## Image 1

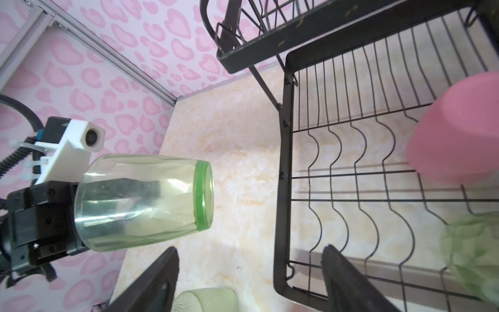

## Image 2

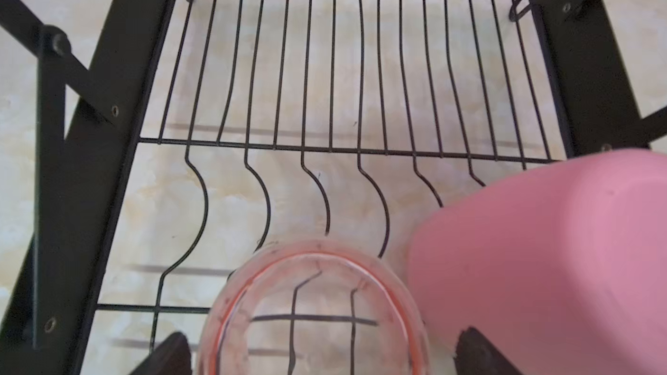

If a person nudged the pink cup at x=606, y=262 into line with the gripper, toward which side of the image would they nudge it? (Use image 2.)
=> Left.
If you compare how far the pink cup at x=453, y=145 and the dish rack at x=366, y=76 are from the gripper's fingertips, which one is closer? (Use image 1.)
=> The pink cup.
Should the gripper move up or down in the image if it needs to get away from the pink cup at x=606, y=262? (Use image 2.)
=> Down.
